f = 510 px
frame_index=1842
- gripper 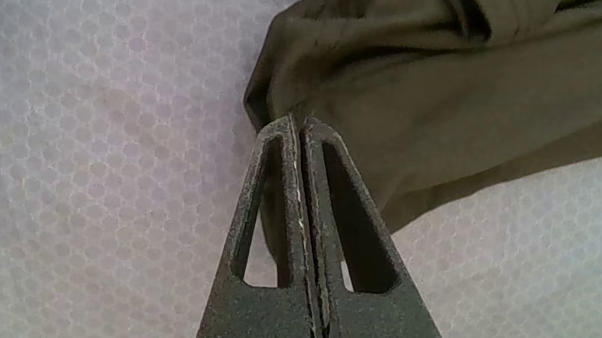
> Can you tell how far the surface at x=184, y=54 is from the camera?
The depth of the surface at x=184, y=54 is 20.7 centimetres.
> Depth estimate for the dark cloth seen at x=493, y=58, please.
The z-distance from the camera to the dark cloth seen at x=493, y=58 is 19.8 centimetres.
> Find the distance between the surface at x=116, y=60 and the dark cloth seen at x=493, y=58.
From the surface at x=116, y=60 to the dark cloth seen at x=493, y=58 it is 14.9 centimetres.
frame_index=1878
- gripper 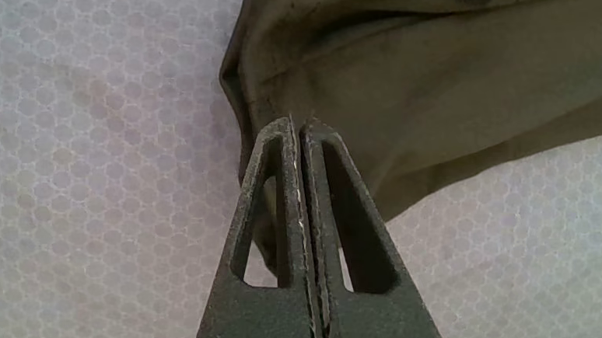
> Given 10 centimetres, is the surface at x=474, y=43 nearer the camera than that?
No
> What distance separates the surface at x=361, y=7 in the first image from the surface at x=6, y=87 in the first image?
In the real scene, the surface at x=361, y=7 in the first image and the surface at x=6, y=87 in the first image are separated by 14.5 centimetres, point to point.
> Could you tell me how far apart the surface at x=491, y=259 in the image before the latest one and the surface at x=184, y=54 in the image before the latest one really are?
The estimated distance from the surface at x=184, y=54 in the image before the latest one to the surface at x=491, y=259 in the image before the latest one is 16.9 centimetres.
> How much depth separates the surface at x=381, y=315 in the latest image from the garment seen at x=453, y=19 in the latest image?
From the viewpoint, the garment seen at x=453, y=19 in the latest image is farther than the surface at x=381, y=315 in the latest image by approximately 9.5 centimetres.
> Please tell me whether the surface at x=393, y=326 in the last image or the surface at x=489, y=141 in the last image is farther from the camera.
In terms of distance to the camera, between the surface at x=393, y=326 in the last image and the surface at x=489, y=141 in the last image the larger belongs to the surface at x=489, y=141 in the last image.
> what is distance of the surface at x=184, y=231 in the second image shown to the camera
The camera's distance to the surface at x=184, y=231 in the second image shown comes out to 19.7 centimetres.
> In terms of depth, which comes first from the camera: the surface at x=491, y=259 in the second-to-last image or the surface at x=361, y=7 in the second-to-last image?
Depth-wise, of the surface at x=491, y=259 in the second-to-last image and the surface at x=361, y=7 in the second-to-last image, the nearer is the surface at x=361, y=7 in the second-to-last image.
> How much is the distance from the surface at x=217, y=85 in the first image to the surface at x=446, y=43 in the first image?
As the crow flies, the surface at x=217, y=85 in the first image to the surface at x=446, y=43 in the first image is 9.1 centimetres.
